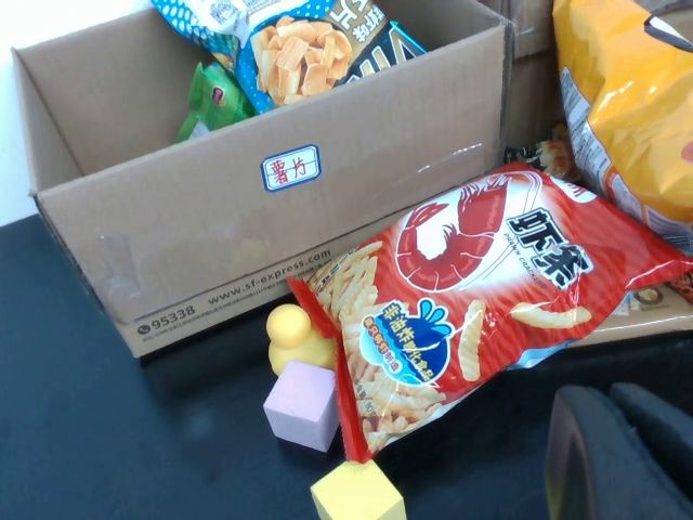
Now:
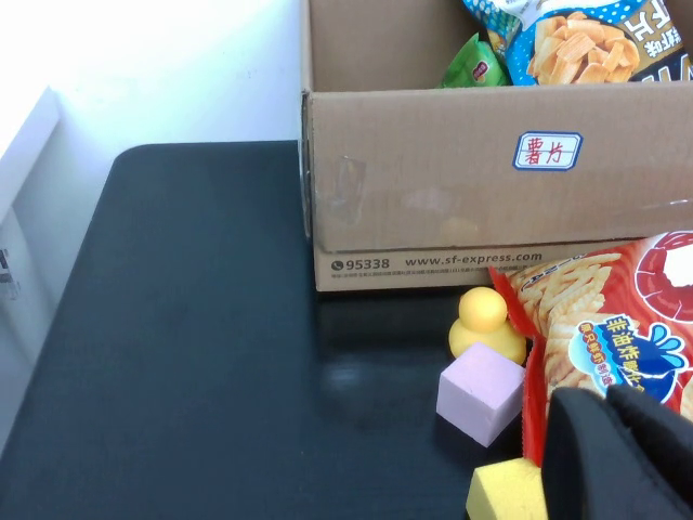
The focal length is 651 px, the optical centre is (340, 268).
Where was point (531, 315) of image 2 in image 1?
[329, 317]
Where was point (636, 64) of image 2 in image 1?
[349, 53]
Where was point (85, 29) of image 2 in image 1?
out of view
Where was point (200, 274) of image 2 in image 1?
[13, 382]
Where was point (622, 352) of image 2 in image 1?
[400, 336]
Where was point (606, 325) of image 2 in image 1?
[383, 314]
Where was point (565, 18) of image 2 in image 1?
[274, 27]
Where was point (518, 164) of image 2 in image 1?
[270, 187]
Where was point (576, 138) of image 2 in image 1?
[312, 148]
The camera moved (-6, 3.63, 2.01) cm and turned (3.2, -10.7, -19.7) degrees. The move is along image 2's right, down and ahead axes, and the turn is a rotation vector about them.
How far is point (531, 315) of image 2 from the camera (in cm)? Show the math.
In image 1: (329, 317)
Lens distortion: small
Corrected for the turn = (329, 317) rotated by (-3.2, 10.7, 19.7) degrees = (427, 368)
Shift in x = 427 - 531 = -104 px
Pixels from centre = 427 - 340 = 87 px
Depth = (focal length · move right - pixels from centre · move ahead) / shift = (651 · (-6) - 87 · 2.01) / (-104) = (-3906 - 174.87) / (-104) = -4080.87 / (-104) = 39.2 cm
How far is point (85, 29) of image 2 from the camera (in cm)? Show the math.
In image 1: out of view, so can't triangulate
Depth by eye ≈ 57.9 cm
